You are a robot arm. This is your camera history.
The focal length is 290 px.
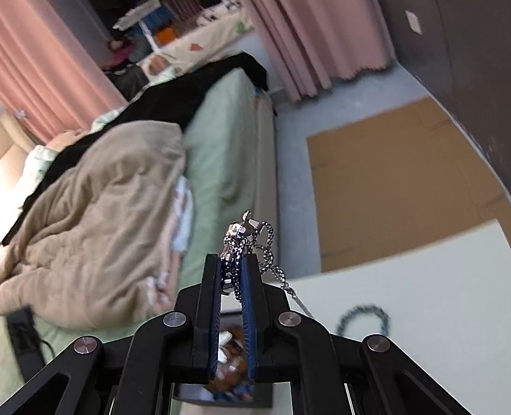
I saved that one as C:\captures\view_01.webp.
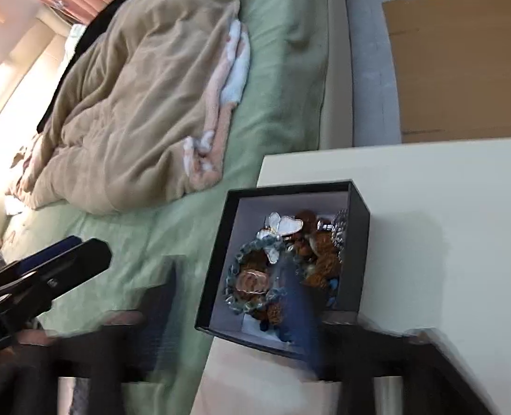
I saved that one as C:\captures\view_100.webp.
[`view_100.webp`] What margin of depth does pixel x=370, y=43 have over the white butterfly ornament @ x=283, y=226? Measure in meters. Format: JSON {"estimate_m": 0.63}
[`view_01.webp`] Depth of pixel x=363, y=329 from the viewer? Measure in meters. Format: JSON {"estimate_m": 0.30}
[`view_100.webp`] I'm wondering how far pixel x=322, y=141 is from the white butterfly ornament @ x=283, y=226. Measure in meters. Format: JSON {"estimate_m": 0.32}
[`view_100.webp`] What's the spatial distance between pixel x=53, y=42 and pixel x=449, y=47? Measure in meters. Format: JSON {"estimate_m": 2.47}
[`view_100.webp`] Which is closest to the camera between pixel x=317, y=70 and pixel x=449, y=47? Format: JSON {"estimate": "pixel x=317, y=70"}
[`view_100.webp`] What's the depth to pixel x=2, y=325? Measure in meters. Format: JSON {"estimate_m": 0.08}
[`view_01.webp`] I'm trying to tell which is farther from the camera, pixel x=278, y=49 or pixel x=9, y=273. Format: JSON {"estimate": "pixel x=278, y=49"}
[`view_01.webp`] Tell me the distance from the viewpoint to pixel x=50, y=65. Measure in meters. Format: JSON {"estimate_m": 1.42}
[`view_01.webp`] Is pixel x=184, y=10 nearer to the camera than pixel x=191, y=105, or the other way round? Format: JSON {"estimate": "pixel x=191, y=105"}
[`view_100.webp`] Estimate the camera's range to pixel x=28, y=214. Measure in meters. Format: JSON {"estimate_m": 1.01}
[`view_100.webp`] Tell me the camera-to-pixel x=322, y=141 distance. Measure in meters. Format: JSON {"estimate_m": 0.50}
